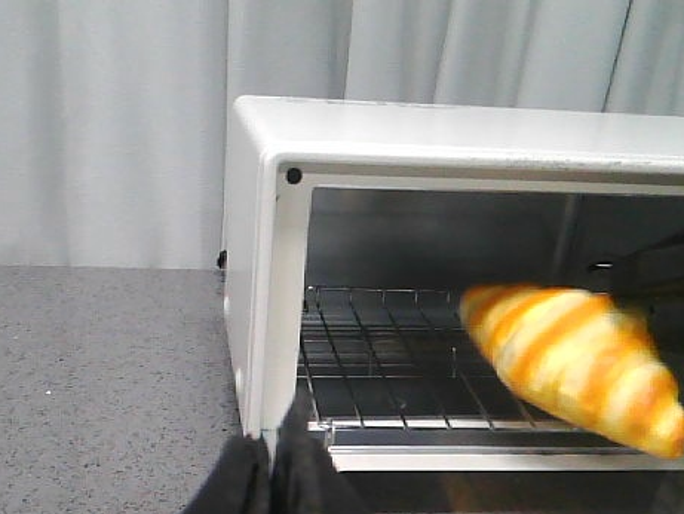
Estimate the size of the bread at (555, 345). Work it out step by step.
Physical size ≈ 13.7 cm
Edge pixels: (460, 306), (677, 395)
Size in pixels = √((677 − 460)² + (395 − 306)²) = 235 px
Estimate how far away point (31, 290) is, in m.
0.70
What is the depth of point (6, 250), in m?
0.76
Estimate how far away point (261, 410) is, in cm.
40.4
